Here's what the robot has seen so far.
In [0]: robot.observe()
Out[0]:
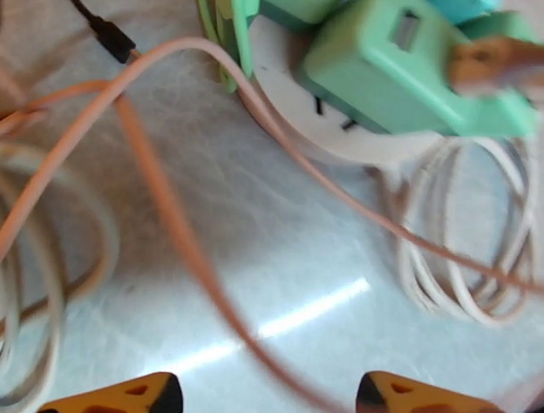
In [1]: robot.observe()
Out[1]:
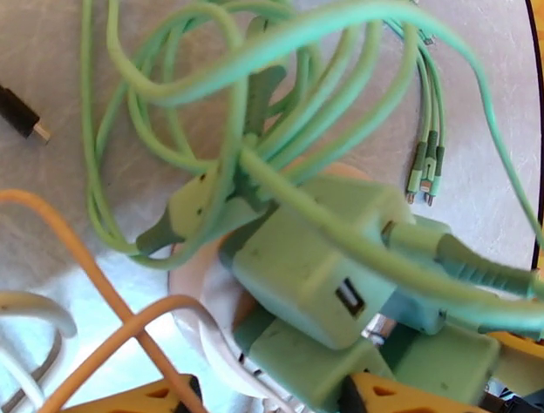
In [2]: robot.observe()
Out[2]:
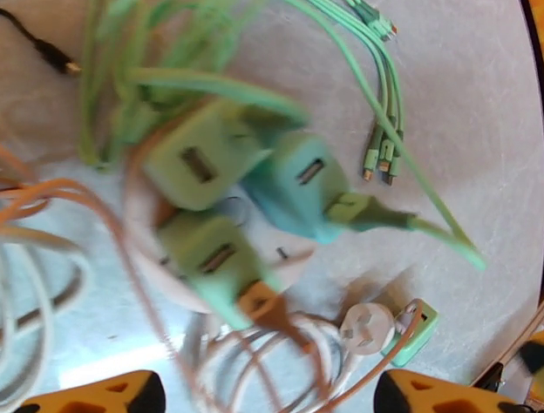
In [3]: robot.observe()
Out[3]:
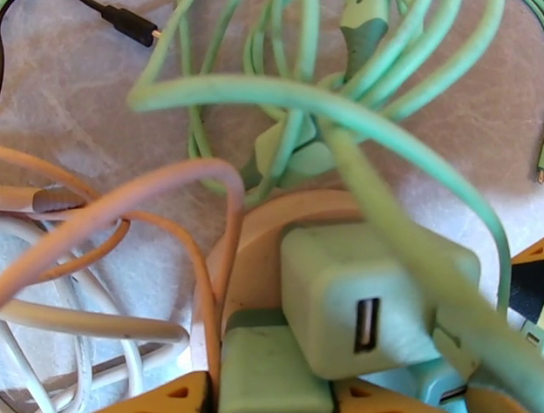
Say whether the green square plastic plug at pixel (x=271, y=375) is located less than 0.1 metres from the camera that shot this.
Yep.

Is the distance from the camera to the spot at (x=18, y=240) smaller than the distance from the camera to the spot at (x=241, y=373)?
Nope.

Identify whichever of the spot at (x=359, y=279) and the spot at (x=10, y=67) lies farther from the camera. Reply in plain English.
Between the spot at (x=10, y=67) and the spot at (x=359, y=279), the one that lies farther from the camera is the spot at (x=10, y=67).

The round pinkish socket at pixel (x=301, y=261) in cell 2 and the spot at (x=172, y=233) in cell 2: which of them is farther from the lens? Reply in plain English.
Comparing the round pinkish socket at pixel (x=301, y=261) in cell 2 with the spot at (x=172, y=233) in cell 2, the object at greater depth is the round pinkish socket at pixel (x=301, y=261) in cell 2.

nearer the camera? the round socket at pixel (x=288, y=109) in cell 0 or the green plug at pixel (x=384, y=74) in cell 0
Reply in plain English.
In the comparison between the round socket at pixel (x=288, y=109) in cell 0 and the green plug at pixel (x=384, y=74) in cell 0, the closer to the camera is the green plug.

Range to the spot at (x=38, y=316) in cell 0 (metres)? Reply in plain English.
The estimated depth of the spot at (x=38, y=316) in cell 0 from the camera is 0.13 metres.

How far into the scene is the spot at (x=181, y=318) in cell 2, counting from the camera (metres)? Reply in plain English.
The camera is separated from the spot at (x=181, y=318) in cell 2 by 0.19 metres.

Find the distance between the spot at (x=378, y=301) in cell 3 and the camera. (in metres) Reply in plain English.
The spot at (x=378, y=301) in cell 3 lies at roughly 0.07 metres from the camera.

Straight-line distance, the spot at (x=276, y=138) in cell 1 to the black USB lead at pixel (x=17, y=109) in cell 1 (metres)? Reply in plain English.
The spot at (x=276, y=138) in cell 1 and the black USB lead at pixel (x=17, y=109) in cell 1 are 0.08 metres apart.

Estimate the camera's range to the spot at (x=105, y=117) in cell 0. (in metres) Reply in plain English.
The distance from the camera to the spot at (x=105, y=117) in cell 0 comes out to 0.13 metres.

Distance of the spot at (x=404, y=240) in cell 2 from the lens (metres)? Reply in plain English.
Looking through the camera, the spot at (x=404, y=240) in cell 2 is about 0.27 metres away.

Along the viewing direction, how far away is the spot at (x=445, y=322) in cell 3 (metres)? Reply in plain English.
From the lens, the spot at (x=445, y=322) in cell 3 is about 0.06 metres away.

